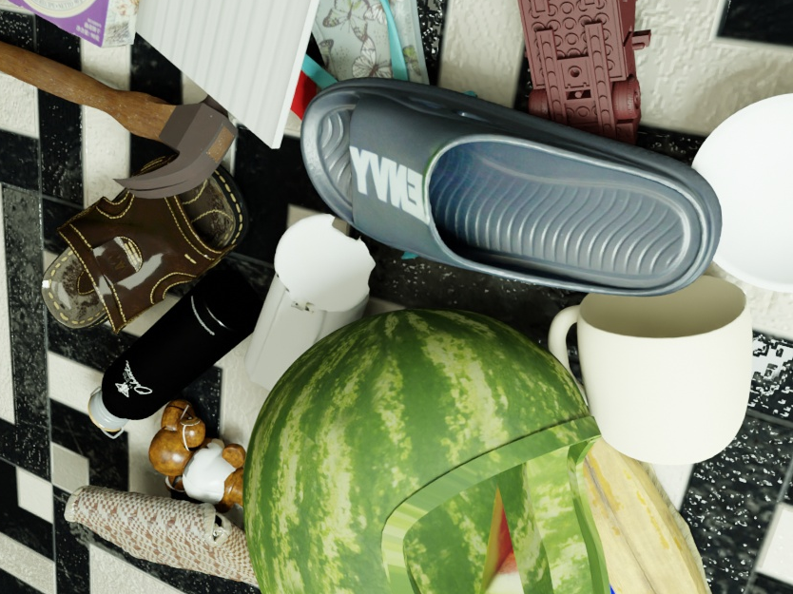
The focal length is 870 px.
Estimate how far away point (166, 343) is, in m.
0.75
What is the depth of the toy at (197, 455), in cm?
79.5
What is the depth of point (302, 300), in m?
0.61
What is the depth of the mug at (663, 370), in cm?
54.0
